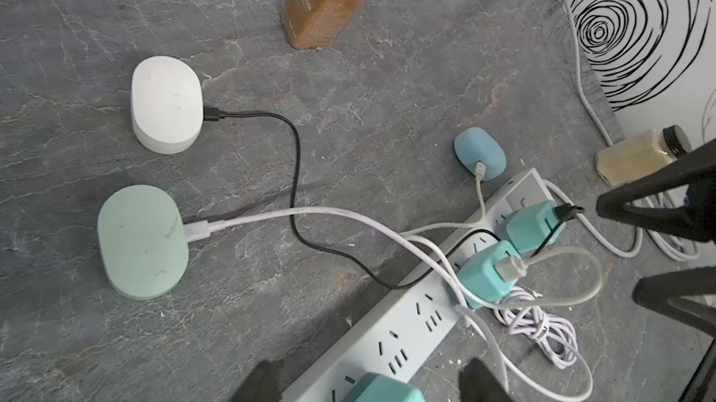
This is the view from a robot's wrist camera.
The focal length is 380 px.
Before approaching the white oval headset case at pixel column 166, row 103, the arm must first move 0.126 metres to the left and 0.010 metres up.
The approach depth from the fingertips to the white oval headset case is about 0.164 metres.
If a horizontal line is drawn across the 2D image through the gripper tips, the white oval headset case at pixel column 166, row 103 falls above it.
